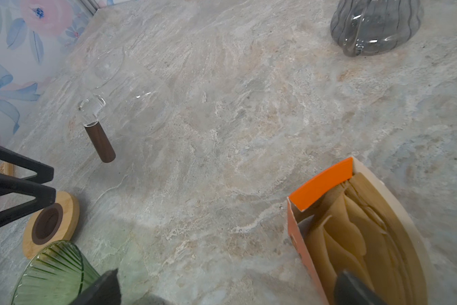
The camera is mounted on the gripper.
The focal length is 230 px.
Is the end effector positioned to the left of the single coffee filter at column 360, row 243? Answer yes or no.
Answer:
yes
Looking across the image horizontally, which side of the gripper fingers is the orange box at column 318, row 189 on?
Answer:
right
Down or up in the picture: which way must the single coffee filter at column 360, row 243 go to end up at the orange box at column 318, row 189?
Answer:
up
